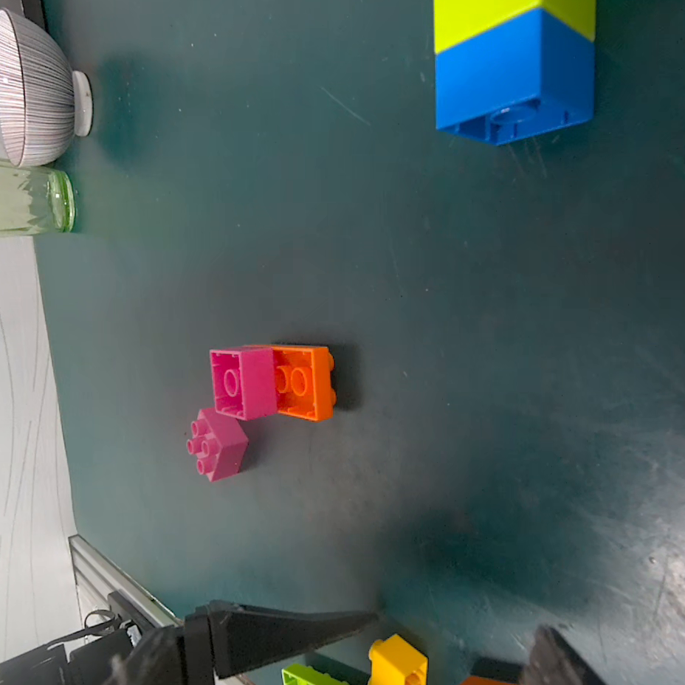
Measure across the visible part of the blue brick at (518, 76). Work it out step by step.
Actual span ≈ 4.3 cm
Edge pixels: (436, 99), (593, 56)
Span in the image = √((593 − 436)² + (99 − 56)²) = 163 px
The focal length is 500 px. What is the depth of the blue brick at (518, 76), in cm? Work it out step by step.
Depth = focal length × actual span / span in the image = 500 × 4.3 / 163 = 13.2 cm
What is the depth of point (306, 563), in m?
0.278
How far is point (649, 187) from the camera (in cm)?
13.5
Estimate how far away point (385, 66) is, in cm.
19.7
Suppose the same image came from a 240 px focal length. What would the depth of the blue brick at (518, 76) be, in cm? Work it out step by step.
Depth = focal length × actual span / span in the image = 240 × 4.3 / 163 = 6.3 cm
